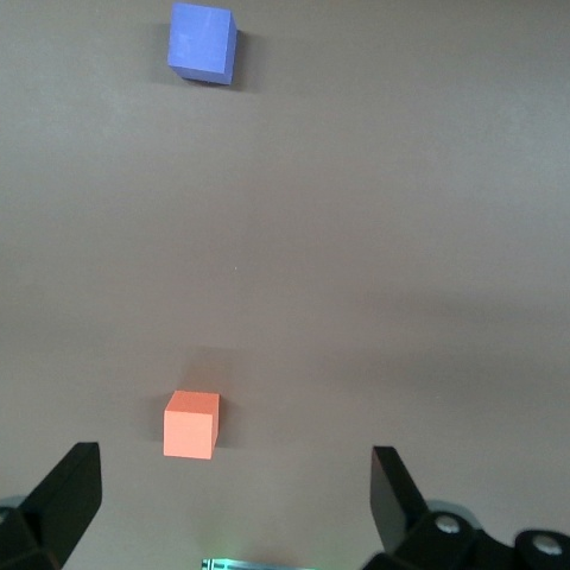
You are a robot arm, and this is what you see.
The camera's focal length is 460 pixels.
Prompt: Would the orange block located at (191, 412) survive a crop that discards everything to the right of the gripper?
Response: yes

Prompt: If the robot collected items in top-down order as shown in the photo, which of the blue block located at (202, 30) or the orange block located at (191, 412) would be collected later?
Response: the orange block

